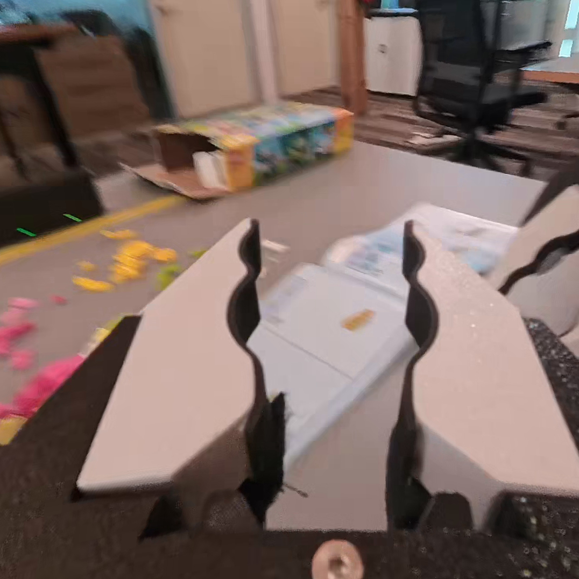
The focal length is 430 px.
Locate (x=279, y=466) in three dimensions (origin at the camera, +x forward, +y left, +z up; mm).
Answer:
(248, 3, -97)

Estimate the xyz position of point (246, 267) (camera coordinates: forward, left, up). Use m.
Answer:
(0.109, 0.010, 0.006)

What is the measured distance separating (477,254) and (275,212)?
0.809 feet

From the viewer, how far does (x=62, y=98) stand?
355.0cm

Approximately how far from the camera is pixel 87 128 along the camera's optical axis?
3752 mm

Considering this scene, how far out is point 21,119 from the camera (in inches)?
139.19

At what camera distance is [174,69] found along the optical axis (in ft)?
13.095

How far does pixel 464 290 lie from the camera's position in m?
0.097

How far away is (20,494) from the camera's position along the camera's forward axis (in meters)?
0.066

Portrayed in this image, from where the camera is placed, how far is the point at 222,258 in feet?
0.374

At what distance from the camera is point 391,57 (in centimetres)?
419.7

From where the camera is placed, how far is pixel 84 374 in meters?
0.084

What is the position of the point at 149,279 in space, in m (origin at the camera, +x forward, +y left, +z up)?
(0.437, 0.131, 0.013)
